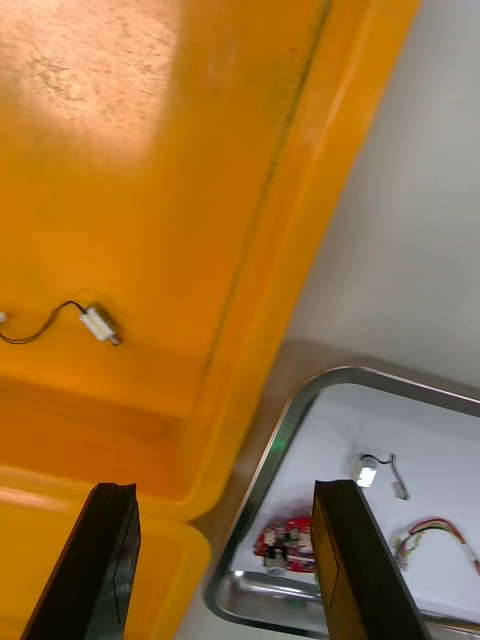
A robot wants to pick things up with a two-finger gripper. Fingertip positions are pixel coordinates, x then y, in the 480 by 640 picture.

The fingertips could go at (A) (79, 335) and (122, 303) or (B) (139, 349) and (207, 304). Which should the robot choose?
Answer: A

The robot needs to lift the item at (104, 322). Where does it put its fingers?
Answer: [[84, 337], [125, 310]]

